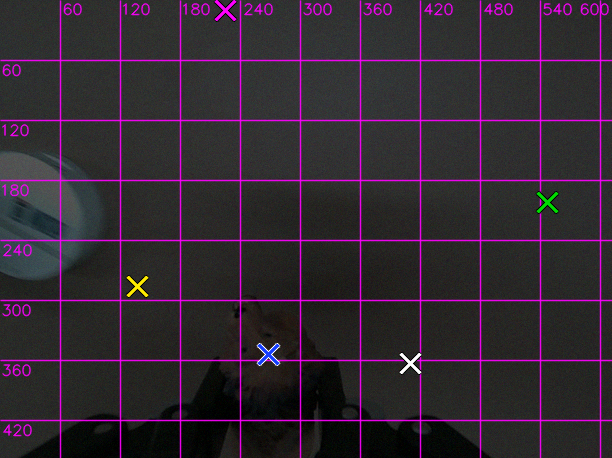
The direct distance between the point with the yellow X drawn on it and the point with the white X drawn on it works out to 11.1 in.
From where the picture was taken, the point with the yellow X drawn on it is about 16.1 in away.
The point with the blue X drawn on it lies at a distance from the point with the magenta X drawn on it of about 12.6 in.
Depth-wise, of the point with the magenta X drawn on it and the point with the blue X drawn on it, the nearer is the point with the blue X drawn on it.
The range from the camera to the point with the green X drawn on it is 14.5 in.
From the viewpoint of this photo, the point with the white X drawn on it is 16.2 in away.
